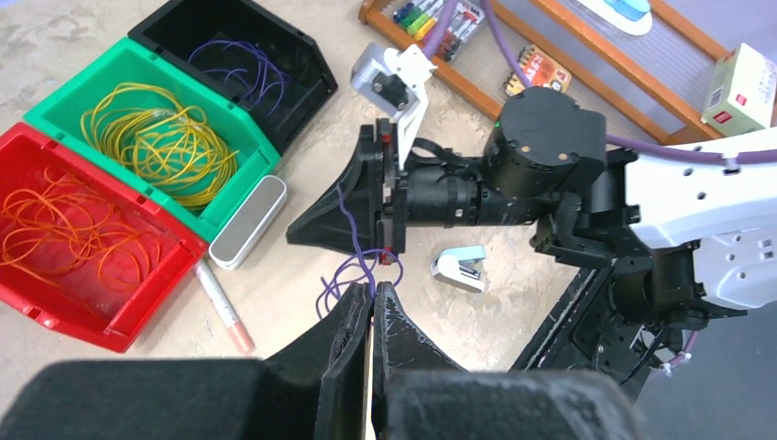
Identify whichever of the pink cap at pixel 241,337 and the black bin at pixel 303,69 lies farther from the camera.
black bin
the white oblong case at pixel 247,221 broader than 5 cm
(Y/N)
N.
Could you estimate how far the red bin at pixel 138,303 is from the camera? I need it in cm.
34.9
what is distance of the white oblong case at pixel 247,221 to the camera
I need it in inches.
15.7
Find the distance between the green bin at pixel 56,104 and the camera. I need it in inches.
13.7
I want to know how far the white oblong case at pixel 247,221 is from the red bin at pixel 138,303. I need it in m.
0.120
